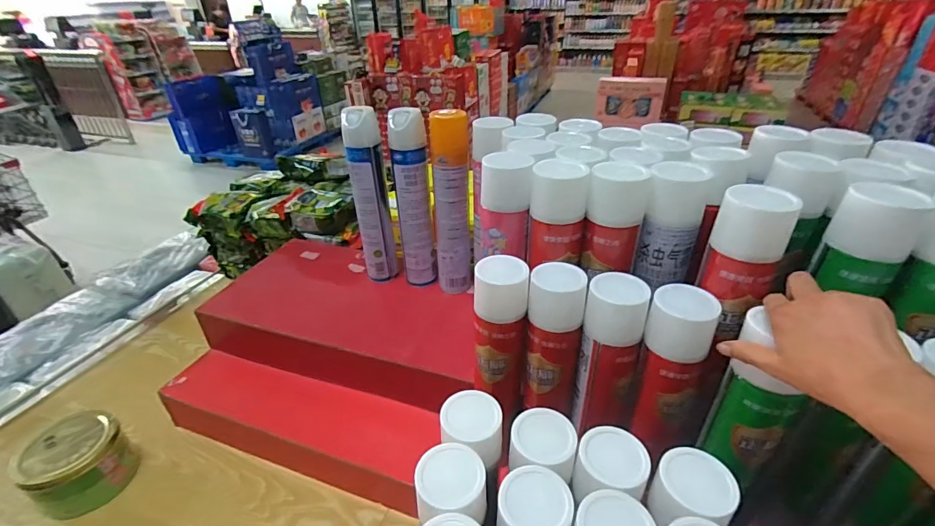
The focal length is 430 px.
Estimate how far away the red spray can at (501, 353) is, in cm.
54.9
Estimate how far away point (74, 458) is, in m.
0.67
